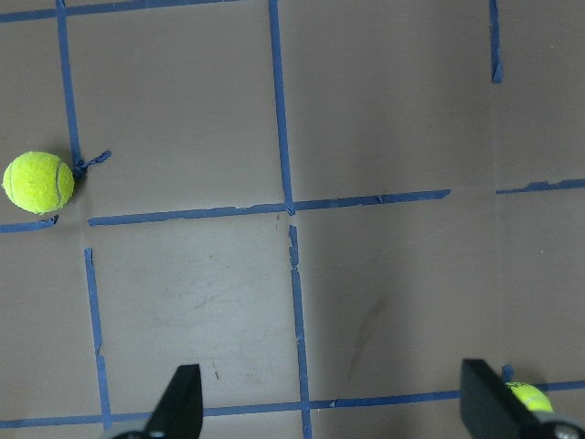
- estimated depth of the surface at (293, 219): 49.0 centimetres
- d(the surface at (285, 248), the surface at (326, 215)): 6.1 centimetres
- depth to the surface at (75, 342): 50.5 centimetres
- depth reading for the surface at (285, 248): 49.3 centimetres
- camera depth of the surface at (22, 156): 43.9 centimetres
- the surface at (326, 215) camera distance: 48.9 centimetres
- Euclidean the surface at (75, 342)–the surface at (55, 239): 12.6 centimetres
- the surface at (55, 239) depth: 49.5 centimetres
